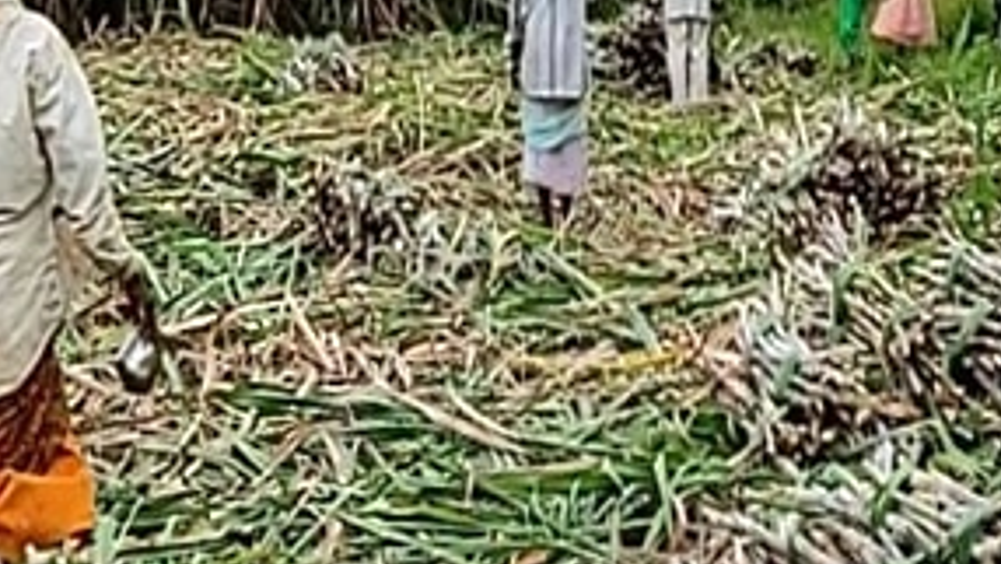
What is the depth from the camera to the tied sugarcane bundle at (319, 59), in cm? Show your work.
Edge pixels: (284, 69), (365, 69)
True span across the view ≈ 33.8 cm
Apparent span = 365 − 284 = 81 px
Focal length ≈ 2440 px
Depth = focal length × true span / apparent span = 2440 × 33.8 / 81 = 1018.2 cm
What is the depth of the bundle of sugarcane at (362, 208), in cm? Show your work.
Edge pixels: (302, 209), (424, 209)
True span across the view ≈ 34.2 cm
Apparent span = 424 − 302 = 122 px
Depth = focal length × true span / apparent span = 2440 × 34.2 / 122 = 684.0 cm
